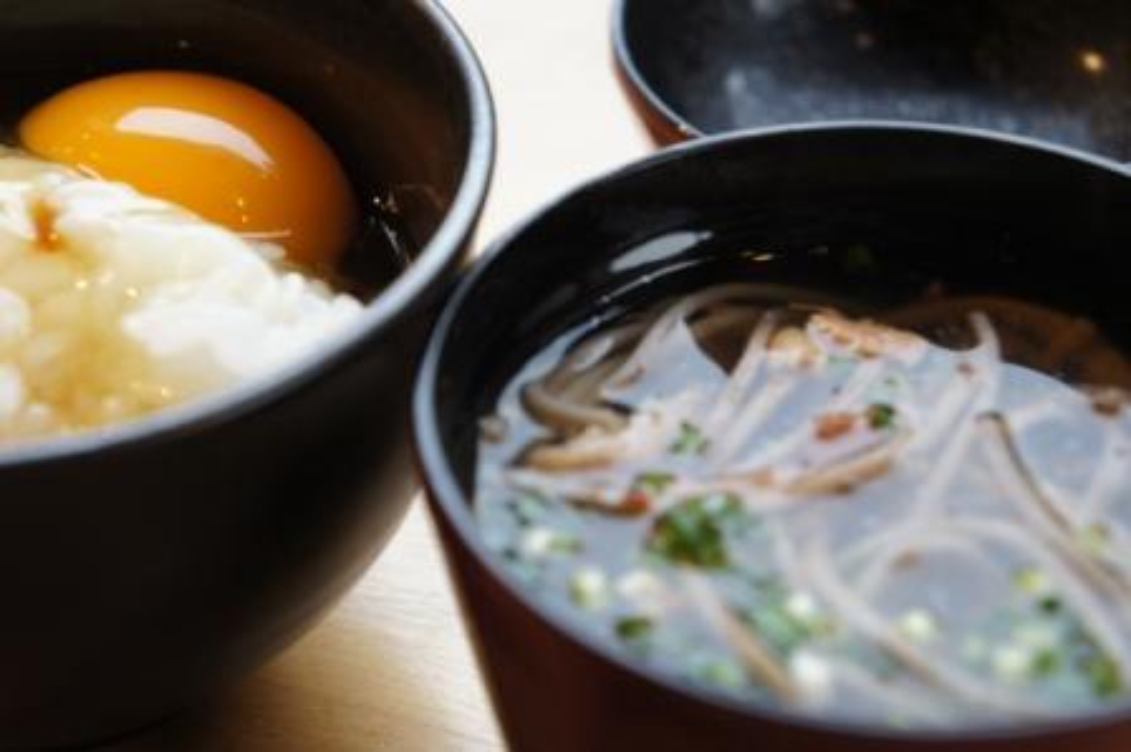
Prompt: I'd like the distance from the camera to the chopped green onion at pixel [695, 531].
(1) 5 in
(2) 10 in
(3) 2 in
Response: (2) 10 in

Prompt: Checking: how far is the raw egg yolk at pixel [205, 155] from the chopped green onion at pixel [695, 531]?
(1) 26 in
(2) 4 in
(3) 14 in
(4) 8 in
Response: (2) 4 in

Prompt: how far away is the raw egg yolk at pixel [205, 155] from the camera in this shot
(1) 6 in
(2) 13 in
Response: (2) 13 in

